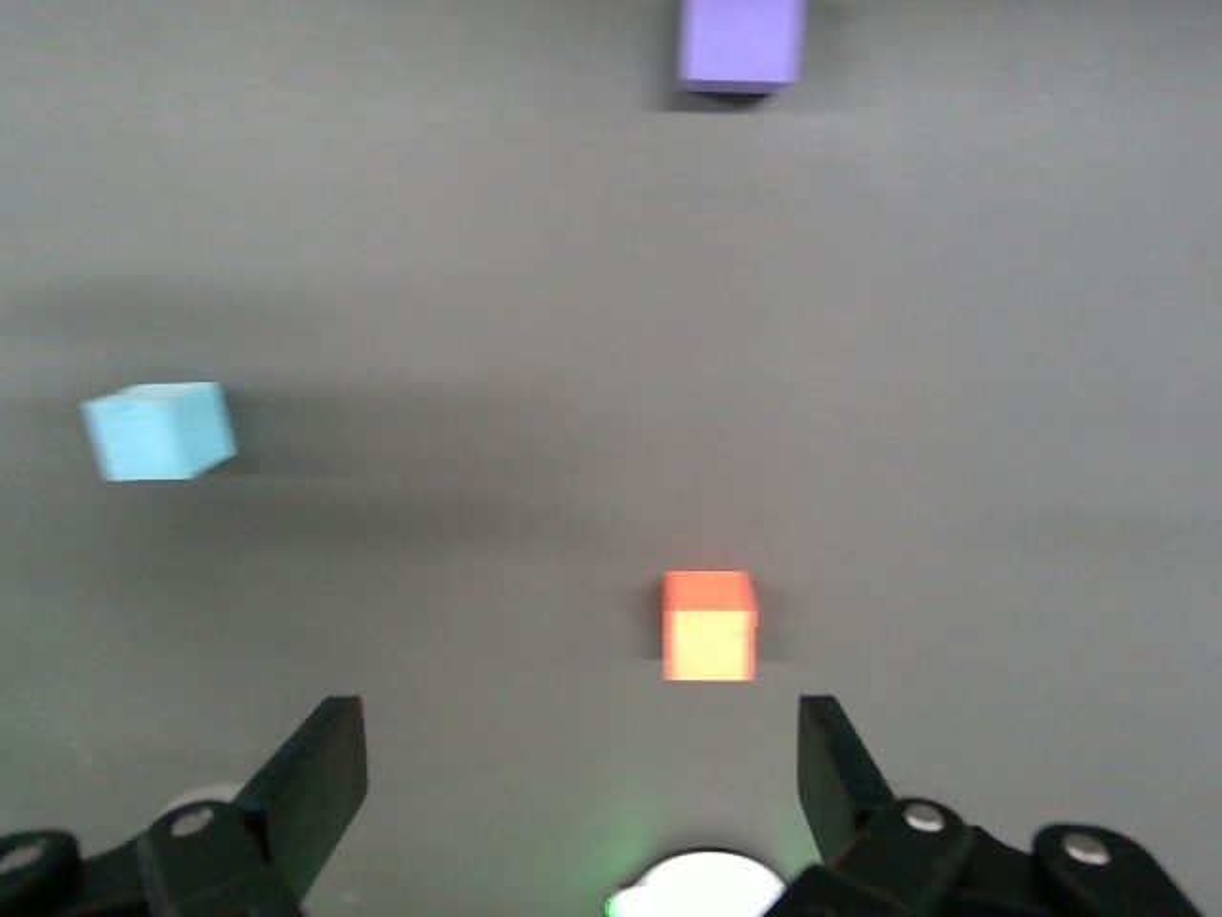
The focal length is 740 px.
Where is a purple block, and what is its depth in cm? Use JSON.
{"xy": [739, 46], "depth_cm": 42.2}
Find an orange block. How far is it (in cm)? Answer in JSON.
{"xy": [711, 612], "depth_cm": 55.0}
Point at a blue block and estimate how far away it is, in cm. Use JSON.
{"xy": [149, 430], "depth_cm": 51.4}
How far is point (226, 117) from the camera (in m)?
0.499
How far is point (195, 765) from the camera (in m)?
0.690
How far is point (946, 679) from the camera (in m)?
0.622
